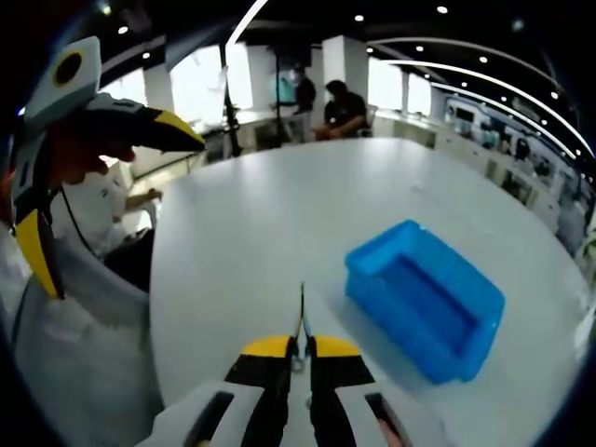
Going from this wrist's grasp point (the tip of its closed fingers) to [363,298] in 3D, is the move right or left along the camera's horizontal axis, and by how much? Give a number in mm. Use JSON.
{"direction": "right", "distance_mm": 58}

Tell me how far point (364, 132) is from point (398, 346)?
2.251 metres

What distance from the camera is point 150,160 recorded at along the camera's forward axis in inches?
116.03

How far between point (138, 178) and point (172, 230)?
4.348m

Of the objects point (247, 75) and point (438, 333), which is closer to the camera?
point (438, 333)

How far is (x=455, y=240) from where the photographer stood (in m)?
0.270

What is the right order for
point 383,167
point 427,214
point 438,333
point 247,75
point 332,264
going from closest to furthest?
point 438,333 → point 332,264 → point 427,214 → point 383,167 → point 247,75

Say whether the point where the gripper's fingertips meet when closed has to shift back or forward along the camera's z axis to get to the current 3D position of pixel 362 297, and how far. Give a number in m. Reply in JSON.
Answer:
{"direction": "forward", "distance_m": 0.059}

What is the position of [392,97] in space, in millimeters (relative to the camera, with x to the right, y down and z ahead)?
(2336, -3588, 3672)

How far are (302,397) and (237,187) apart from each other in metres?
0.416

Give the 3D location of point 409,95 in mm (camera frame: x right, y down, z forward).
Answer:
(2968, -3906, 3725)

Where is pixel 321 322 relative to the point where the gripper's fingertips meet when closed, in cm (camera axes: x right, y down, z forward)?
(1.7, 2.3, 6.0)

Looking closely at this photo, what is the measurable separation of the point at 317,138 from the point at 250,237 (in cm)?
198.7

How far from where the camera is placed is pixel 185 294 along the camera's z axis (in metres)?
0.210

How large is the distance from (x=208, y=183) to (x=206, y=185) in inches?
0.51

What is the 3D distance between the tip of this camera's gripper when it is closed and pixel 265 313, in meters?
0.083

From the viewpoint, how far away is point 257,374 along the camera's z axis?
0.198 feet

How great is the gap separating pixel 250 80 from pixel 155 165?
2578 mm

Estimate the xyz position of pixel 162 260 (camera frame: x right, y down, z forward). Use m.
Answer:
(-0.218, 0.035, 0.256)

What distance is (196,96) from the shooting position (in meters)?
2.642

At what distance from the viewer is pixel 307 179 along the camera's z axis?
445mm

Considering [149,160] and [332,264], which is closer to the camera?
[332,264]

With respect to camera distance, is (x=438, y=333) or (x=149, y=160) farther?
(x=149, y=160)

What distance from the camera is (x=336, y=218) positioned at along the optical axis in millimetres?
321

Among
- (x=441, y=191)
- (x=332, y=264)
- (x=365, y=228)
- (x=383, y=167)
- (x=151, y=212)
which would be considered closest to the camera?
(x=332, y=264)

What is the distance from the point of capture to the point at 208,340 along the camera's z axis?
0.168 metres

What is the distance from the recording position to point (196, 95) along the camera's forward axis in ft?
8.660
